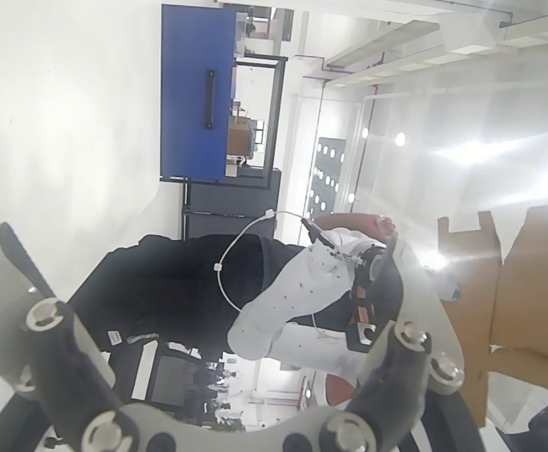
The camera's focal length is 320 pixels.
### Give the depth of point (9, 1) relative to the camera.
0.20 m

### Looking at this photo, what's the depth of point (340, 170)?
7.49 m

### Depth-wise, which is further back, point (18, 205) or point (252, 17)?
point (252, 17)

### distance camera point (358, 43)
6.70 m

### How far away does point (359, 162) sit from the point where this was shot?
7.55 m

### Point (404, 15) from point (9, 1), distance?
6.72 m

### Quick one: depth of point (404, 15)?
5.51 m

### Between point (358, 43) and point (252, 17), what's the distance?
2.21 m

